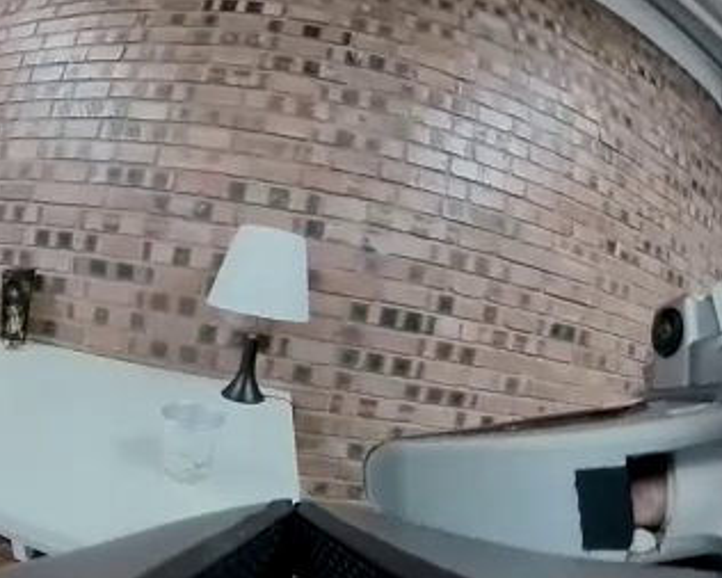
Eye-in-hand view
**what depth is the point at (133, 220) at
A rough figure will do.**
75 cm.

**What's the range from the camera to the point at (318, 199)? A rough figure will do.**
86 cm.

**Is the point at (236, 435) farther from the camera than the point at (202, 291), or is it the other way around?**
The point at (202, 291).

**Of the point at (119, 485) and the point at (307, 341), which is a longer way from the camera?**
The point at (307, 341).

